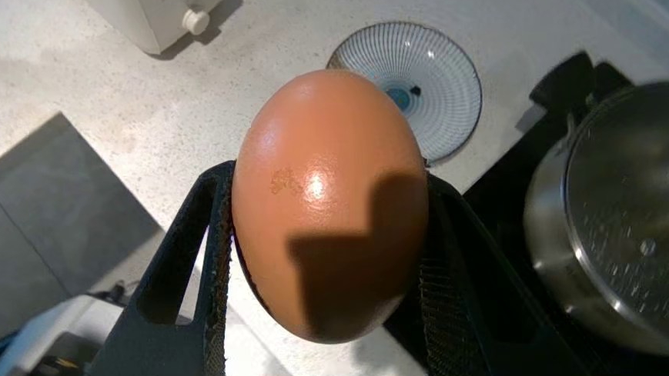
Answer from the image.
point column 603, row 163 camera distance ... 43.5 centimetres
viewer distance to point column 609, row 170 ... 43.3 centimetres
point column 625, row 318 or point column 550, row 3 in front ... Point column 625, row 318
